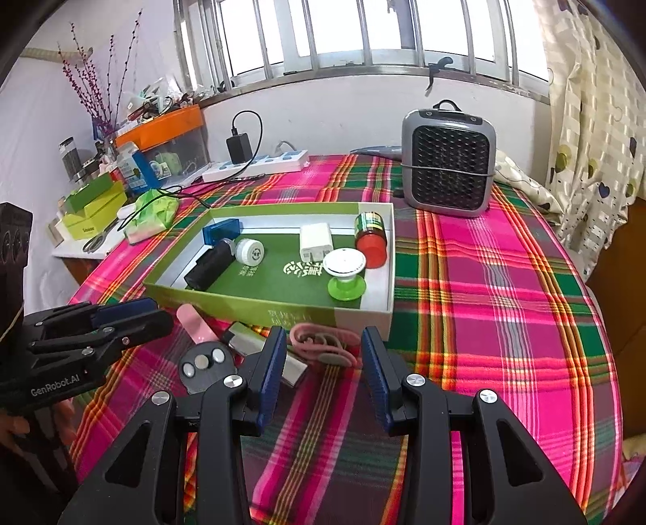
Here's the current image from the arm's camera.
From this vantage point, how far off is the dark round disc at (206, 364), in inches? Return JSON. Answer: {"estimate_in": 6.0}
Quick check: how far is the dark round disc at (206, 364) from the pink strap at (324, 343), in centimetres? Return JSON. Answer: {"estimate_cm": 8.5}
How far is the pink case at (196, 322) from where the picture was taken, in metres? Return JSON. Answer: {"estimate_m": 0.181}
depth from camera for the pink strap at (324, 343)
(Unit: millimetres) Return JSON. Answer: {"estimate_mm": 165}
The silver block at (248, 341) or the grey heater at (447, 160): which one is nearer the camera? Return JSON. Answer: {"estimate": "silver block"}
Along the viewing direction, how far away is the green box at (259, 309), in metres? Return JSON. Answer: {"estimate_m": 0.178}
